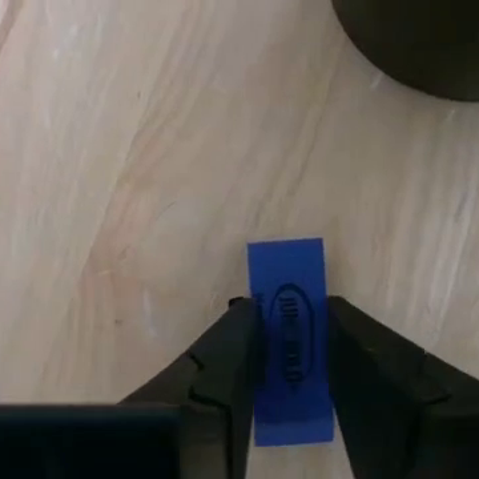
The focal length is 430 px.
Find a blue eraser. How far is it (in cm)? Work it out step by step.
Pixel: (286, 288)
Endpoints: (286, 240), (294, 445)
Apparent span = √((294 − 286)² + (445 − 240)²) = 205 px
Physical span ≈ 4.4 cm
Distance = focal length × physical span ÷ apparent span = 430 × 4.4 ÷ 205 = 9.2 cm
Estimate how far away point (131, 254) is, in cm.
9.6
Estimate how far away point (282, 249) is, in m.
0.094
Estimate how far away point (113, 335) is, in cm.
9.5
